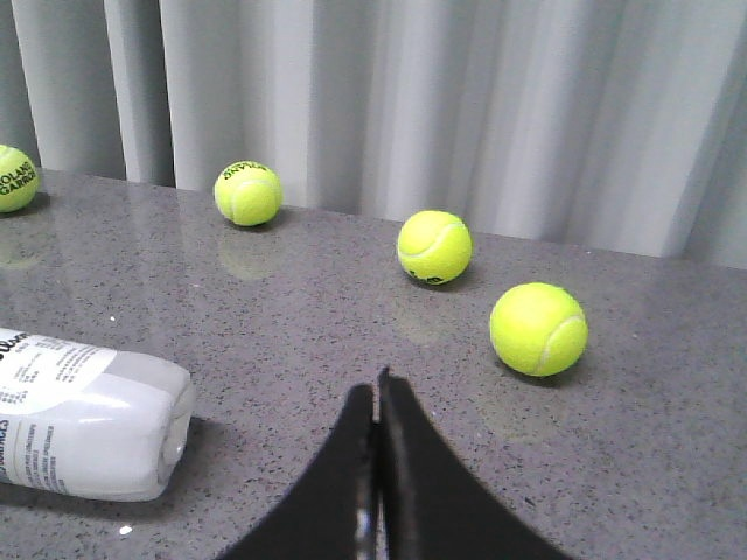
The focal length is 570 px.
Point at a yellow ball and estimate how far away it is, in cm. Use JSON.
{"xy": [538, 321], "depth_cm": 39.1}
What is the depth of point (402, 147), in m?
0.63
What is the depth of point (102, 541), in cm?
28.4
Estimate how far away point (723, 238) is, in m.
0.63
